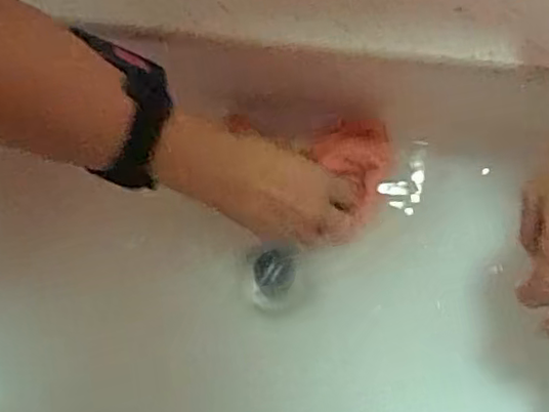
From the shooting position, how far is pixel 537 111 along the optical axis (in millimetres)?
498

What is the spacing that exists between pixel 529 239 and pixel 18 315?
406mm

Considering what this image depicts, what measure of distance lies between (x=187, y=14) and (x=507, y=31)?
0.219m

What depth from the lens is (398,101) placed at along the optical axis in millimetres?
563

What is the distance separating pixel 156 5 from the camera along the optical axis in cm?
47.0

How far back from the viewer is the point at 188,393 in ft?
1.906

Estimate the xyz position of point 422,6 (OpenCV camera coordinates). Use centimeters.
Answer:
(10.2, -13.7, 43.7)

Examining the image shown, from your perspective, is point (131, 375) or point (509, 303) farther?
point (131, 375)

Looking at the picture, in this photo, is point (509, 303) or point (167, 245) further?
point (167, 245)

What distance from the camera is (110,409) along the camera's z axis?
0.571m

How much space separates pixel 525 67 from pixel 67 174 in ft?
1.260

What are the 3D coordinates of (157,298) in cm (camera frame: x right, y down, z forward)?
(-9.9, 8.0, 59.7)

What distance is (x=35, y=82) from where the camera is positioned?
0.357 m

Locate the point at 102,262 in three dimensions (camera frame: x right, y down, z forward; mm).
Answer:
(-144, 48, 594)

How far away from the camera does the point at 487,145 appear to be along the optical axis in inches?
20.92

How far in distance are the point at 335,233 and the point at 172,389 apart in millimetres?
193

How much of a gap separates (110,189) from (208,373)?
0.180 m

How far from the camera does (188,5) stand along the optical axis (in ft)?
1.523

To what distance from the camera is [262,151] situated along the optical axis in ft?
1.607

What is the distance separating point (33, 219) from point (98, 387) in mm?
149
